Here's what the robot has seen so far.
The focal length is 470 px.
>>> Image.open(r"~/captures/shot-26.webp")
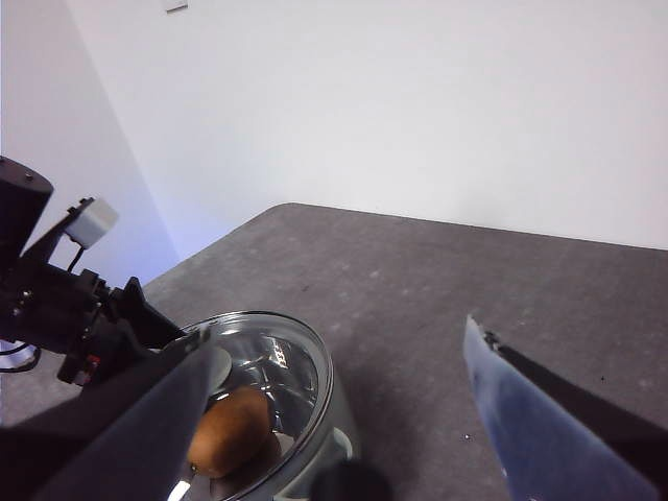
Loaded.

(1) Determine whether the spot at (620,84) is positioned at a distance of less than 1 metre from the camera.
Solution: yes
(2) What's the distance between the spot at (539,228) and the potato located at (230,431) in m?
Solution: They're about 0.597 metres apart.
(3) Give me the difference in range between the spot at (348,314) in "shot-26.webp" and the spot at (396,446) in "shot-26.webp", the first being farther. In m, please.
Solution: Around 0.212 metres, I think.
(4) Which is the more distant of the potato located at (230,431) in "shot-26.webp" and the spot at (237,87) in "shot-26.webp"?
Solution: The spot at (237,87) in "shot-26.webp" sits farther back.
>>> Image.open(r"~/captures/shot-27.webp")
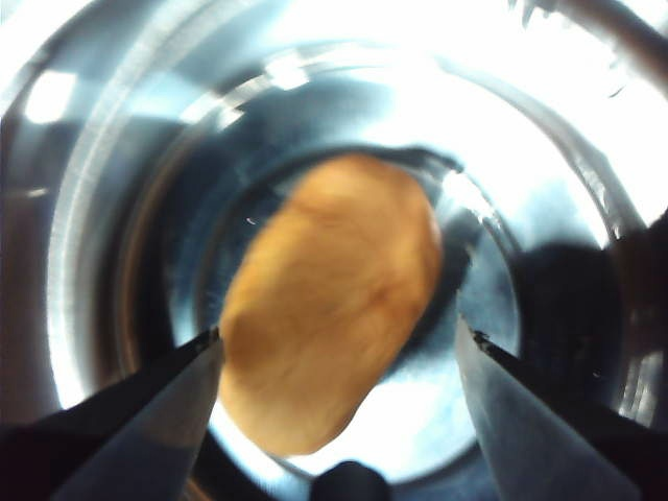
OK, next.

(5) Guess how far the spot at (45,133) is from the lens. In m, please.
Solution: Somewhere near 0.152 metres.
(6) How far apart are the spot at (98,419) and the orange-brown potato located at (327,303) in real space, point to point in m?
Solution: That's roughly 0.057 metres.
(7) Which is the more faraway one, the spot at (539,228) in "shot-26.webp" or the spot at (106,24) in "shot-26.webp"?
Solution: The spot at (106,24) in "shot-26.webp" lies farther out.
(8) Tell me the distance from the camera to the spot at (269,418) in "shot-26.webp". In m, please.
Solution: About 0.471 metres.
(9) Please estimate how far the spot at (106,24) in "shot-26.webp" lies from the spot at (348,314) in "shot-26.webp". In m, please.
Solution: About 1.113 metres, straight-line.
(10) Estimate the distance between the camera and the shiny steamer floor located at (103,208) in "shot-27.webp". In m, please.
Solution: Maybe 0.173 metres.
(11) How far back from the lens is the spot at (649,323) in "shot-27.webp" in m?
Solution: Approximately 0.123 metres.
